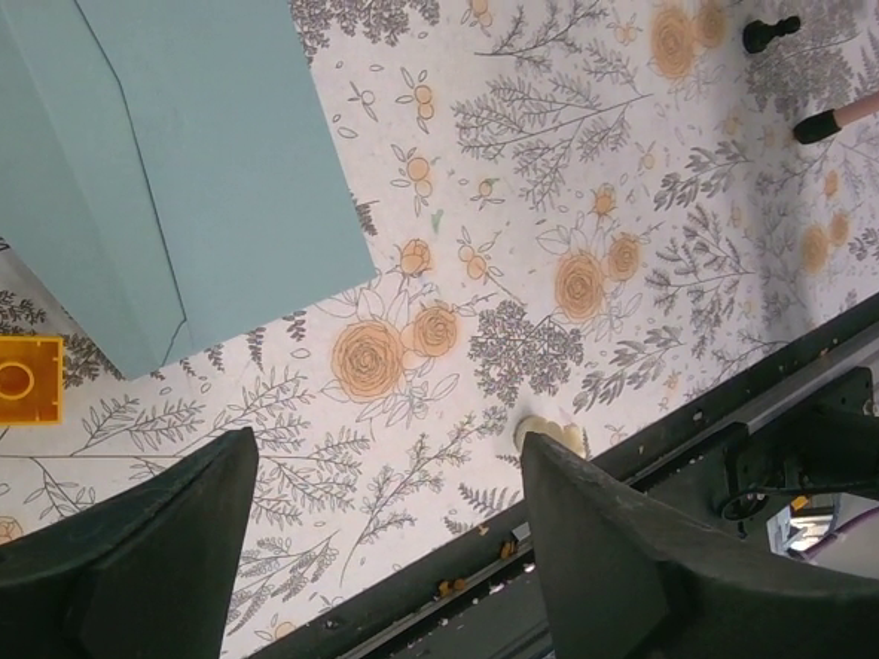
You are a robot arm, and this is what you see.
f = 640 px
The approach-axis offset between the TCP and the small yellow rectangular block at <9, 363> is 6.1 centimeters.
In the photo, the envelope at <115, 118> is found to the left of the gripper.
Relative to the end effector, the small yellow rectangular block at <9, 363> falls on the left.
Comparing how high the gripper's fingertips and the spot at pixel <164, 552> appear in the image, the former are higher.
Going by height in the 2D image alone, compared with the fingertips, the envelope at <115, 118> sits higher.
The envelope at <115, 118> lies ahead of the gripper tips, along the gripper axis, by 15.4 centimeters.
